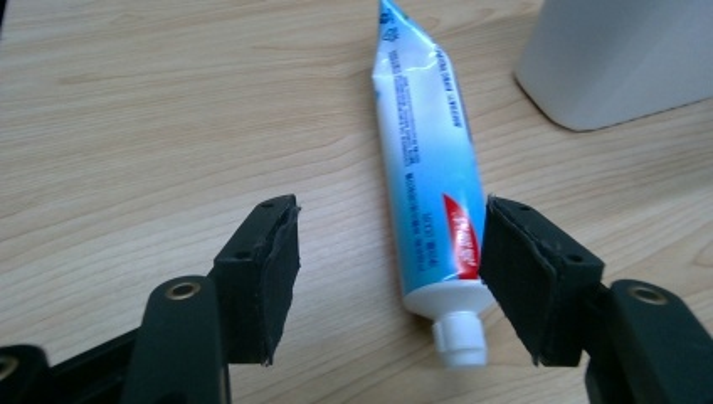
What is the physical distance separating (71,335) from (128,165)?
0.086 meters

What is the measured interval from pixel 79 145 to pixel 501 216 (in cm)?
21.7

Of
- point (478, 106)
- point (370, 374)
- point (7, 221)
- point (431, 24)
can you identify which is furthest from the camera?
point (431, 24)

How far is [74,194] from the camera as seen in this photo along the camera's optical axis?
0.593ft

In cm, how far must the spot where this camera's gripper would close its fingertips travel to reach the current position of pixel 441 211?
4.0

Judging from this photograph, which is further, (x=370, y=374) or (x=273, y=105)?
(x=273, y=105)

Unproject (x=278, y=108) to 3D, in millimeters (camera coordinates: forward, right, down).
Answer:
(219, -47, -56)

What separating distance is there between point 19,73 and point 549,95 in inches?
12.72

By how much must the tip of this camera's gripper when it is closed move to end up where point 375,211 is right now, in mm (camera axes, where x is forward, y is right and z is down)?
(72, 0, -3)

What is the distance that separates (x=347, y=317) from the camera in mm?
157

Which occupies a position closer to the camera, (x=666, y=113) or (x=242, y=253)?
(x=242, y=253)

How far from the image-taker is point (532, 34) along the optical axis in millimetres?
221

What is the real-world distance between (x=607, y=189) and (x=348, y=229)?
0.477 feet

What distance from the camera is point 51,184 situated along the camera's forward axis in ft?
0.601

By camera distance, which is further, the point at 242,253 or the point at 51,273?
the point at 51,273

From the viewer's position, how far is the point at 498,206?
94 mm

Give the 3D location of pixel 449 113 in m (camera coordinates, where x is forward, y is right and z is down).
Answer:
(0.174, 0.044, -0.042)

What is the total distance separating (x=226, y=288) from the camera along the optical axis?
0.232ft

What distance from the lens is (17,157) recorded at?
190 mm

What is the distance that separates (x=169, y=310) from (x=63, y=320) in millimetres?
130

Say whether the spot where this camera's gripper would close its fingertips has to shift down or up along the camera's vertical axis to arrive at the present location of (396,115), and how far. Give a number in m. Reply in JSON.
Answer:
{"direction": "up", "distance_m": 0.052}

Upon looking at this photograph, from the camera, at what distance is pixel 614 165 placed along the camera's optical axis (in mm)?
209

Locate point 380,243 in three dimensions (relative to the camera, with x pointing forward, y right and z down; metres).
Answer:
(0.176, 0.012, 0.020)

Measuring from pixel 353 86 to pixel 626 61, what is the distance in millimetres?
145

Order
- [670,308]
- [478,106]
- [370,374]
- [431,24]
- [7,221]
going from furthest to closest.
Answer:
[431,24] > [478,106] > [7,221] > [370,374] > [670,308]

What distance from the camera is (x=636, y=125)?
0.746 ft

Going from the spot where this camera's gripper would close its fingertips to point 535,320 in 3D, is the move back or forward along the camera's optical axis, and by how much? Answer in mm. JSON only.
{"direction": "back", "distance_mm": 37}
